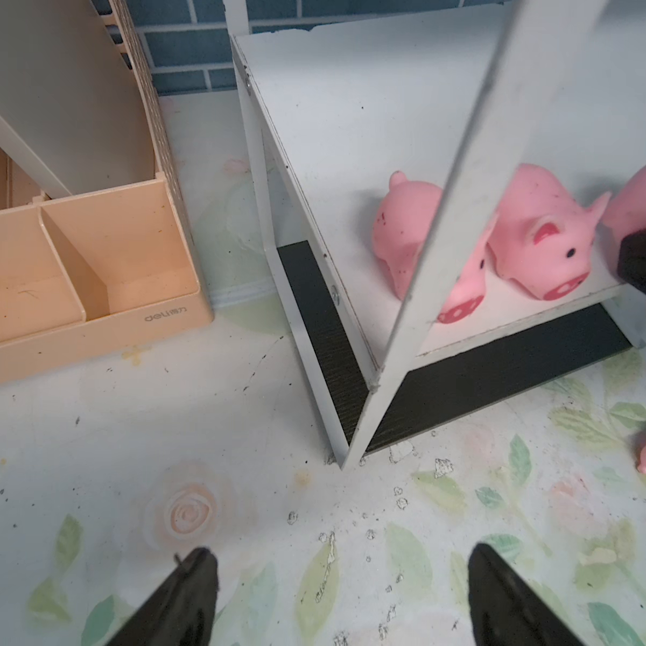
(1) Side of the pink pig at [541, 243] with respect to the end effector: left or right?
Solution: right
(2) How much more forward travel do the fingers need to be level with the pink pig at [541, 243]?
Solution: 5.7 centimeters
